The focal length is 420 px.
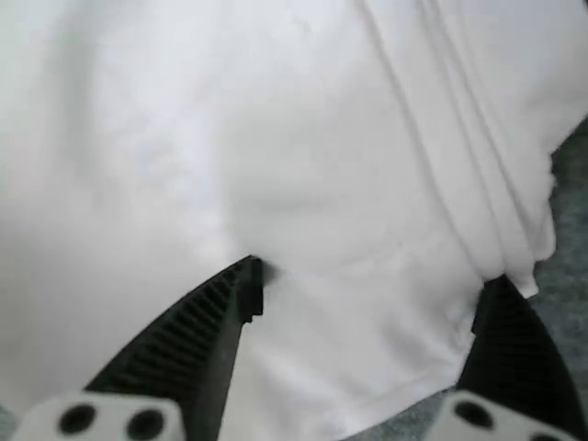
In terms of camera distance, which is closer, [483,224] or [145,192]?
[483,224]

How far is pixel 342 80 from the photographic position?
0.10 metres

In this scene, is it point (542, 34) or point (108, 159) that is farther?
point (108, 159)

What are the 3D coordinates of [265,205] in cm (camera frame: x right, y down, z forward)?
(-0.7, -0.3, 12.3)

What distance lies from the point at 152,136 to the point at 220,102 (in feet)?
0.08

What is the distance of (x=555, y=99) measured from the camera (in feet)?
0.32

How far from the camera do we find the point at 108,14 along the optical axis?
110 millimetres

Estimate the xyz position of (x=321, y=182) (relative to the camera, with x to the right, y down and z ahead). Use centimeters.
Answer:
(0.9, -0.9, 11.7)

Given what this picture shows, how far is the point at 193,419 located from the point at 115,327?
88 mm

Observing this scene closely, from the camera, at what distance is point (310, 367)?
0.14m

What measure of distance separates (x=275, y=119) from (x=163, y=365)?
6.7 centimetres

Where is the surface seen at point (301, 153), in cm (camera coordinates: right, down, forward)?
(0.4, -1.7, 11.5)

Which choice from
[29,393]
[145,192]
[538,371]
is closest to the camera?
[538,371]

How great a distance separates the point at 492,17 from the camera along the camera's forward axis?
0.303ft

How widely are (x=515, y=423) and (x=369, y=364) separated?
2.63 inches

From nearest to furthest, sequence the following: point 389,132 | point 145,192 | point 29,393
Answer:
point 389,132, point 145,192, point 29,393

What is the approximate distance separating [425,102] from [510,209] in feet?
0.11

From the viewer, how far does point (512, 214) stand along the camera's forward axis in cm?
10.7

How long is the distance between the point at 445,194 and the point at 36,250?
0.14 m

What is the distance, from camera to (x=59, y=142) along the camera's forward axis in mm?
129

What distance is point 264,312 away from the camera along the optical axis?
0.447 ft

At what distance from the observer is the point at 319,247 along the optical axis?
12.5 centimetres
